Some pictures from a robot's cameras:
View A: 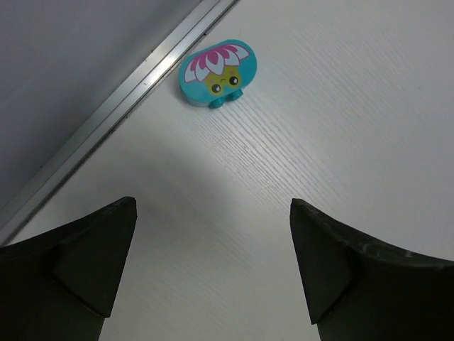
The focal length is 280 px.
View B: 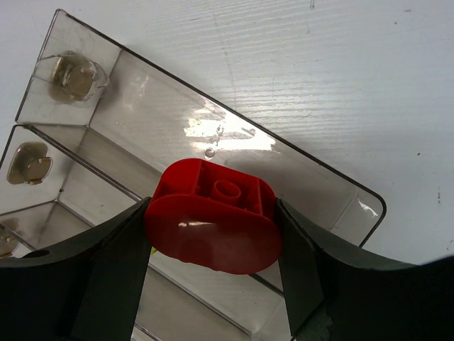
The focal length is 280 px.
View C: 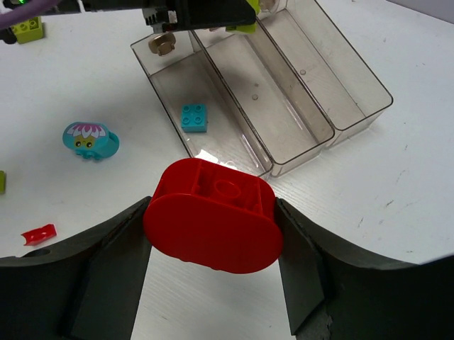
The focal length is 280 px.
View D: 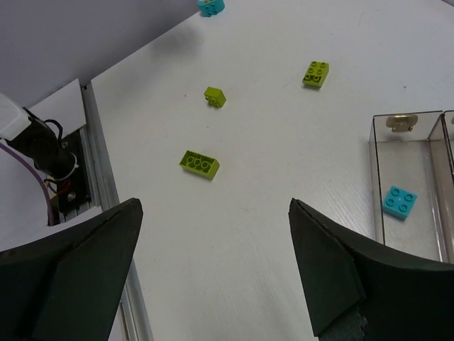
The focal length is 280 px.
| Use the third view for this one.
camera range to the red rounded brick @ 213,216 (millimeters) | 117 |
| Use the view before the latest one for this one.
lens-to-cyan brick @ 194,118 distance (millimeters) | 364 |
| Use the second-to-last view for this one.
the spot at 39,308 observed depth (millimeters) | 59 |
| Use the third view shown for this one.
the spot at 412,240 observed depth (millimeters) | 331 |
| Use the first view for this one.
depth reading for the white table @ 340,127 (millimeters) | 264 |
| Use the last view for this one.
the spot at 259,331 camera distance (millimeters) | 363 |
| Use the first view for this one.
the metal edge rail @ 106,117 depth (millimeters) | 244 |
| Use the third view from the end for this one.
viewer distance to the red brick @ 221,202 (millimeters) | 116 |
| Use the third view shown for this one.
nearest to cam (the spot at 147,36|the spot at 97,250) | spot at 97,250 |
